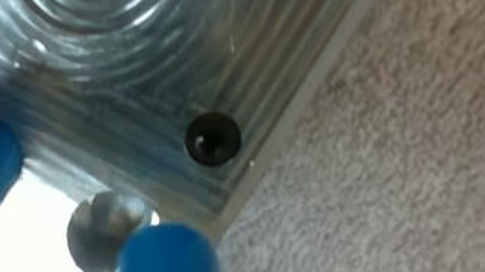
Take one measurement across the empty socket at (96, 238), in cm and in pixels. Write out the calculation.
True size ≈ 1.7 cm
Opposite edges: (79, 266), (125, 194)
Size in the image = √((125 - 79)² + (266 - 194)²) = 85 px
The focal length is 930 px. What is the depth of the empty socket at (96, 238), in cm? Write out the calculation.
Distance from the camera = focal length · true size / size in the image = 930 · 1.7 / 85 = 18.6 cm
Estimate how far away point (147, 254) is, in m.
0.14
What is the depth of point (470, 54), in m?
0.23
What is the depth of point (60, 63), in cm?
17.3
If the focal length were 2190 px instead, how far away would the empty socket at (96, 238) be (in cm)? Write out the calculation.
Distance from the camera = focal length · true size / size in the image = 2190 · 1.7 / 85 = 43.8 cm
